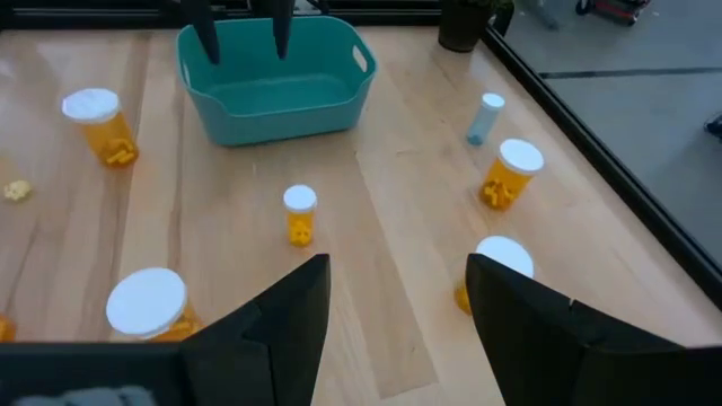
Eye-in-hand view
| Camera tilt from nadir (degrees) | 39 |
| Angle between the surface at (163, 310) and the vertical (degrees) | 89 |
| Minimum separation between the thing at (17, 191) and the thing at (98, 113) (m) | 0.058 |
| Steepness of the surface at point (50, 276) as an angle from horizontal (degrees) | 0 |
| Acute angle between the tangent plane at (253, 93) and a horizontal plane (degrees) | 6 |
